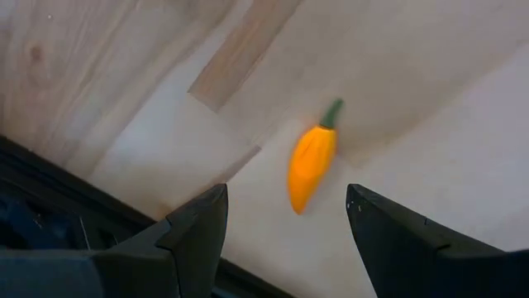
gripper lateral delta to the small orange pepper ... right 0.5 inches
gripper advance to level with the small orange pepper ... 0.9 inches
